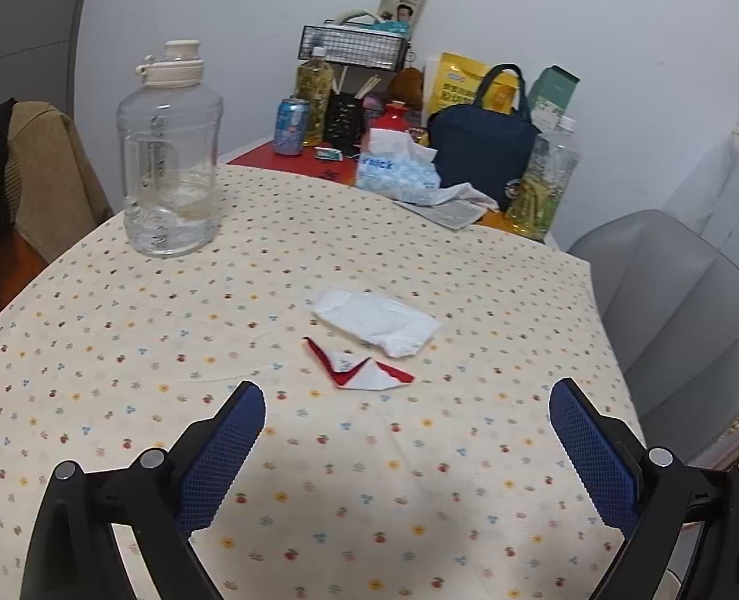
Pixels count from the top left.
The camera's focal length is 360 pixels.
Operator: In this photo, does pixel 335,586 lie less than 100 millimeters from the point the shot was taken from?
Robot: No
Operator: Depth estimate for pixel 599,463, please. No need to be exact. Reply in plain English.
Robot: The scene depth at pixel 599,463 is 71 millimeters.
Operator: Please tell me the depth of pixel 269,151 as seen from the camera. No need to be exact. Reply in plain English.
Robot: The distance from the camera to pixel 269,151 is 689 millimeters.
